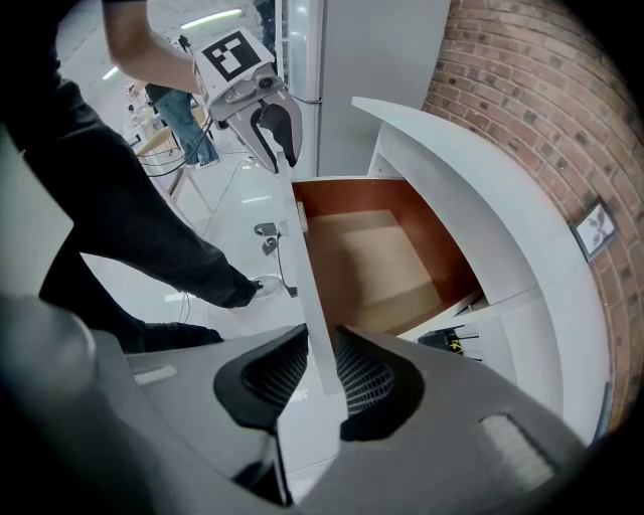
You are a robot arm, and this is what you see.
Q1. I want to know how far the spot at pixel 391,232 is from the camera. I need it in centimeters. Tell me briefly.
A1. The distance from the camera to the spot at pixel 391,232 is 33.2 cm.

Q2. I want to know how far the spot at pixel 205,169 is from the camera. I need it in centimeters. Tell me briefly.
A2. The distance from the camera to the spot at pixel 205,169 is 134.5 cm.

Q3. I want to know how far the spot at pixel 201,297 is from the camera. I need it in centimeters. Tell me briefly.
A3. The distance from the camera to the spot at pixel 201,297 is 42.5 cm.

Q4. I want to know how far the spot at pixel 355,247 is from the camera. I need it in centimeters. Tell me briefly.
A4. The distance from the camera to the spot at pixel 355,247 is 30.5 cm.

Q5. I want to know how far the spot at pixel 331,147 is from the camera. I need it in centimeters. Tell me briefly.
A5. The distance from the camera to the spot at pixel 331,147 is 57.0 cm.

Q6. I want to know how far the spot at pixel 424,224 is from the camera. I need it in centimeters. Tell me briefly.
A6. The distance from the camera to the spot at pixel 424,224 is 28.8 cm.

